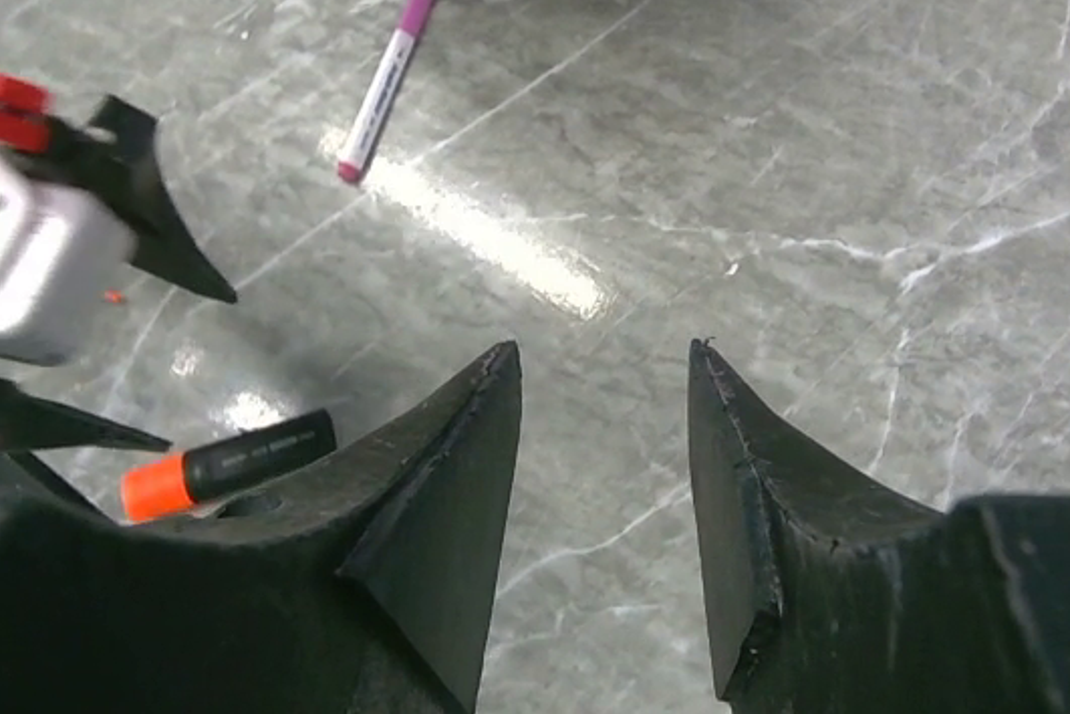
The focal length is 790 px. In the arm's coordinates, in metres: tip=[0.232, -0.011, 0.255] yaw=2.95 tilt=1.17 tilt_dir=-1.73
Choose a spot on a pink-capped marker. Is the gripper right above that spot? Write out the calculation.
Pink-capped marker: at (367, 124)
Where the gripper would land: (665, 452)
Error right in the image ≈ -0.164 m
Error up in the image ≈ 0.180 m
Image right, in the arm's axes = (cos(yaw), sin(yaw)) = (cos(2.95), sin(2.95)) = (-0.982, 0.190)
Image up, in the arm's axes = (-sin(yaw), cos(yaw)) = (-0.190, -0.982)
Move = error right * image right + error up * image up = -0.164 * (-0.982, 0.190) + 0.180 * (-0.190, -0.982) = (0.127, -0.208) m
Target = tip + move = (0.232, -0.011) + (0.127, -0.208) = (0.359, -0.219) m
Distance to move = sqrt(0.127^2 + (-0.208)^2) = 0.244 m
Lined up (within 0.02 m)? 0.244 >= 0.02, so no
